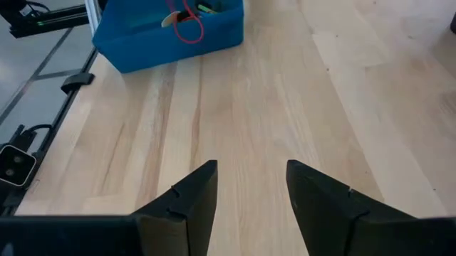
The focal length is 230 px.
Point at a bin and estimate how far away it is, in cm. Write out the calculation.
Pixel: (142, 43)
Edges: (93, 36), (243, 36)
Apparent size = 243 - 93 = 150 px
Real size ≈ 24.4 cm
Distance from the camera = focal length · real size / apparent size = 230 · 24.4 / 150 = 37.4 cm
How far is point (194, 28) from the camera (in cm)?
35.8
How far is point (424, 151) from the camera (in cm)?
23.5
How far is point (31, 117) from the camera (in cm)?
166.6
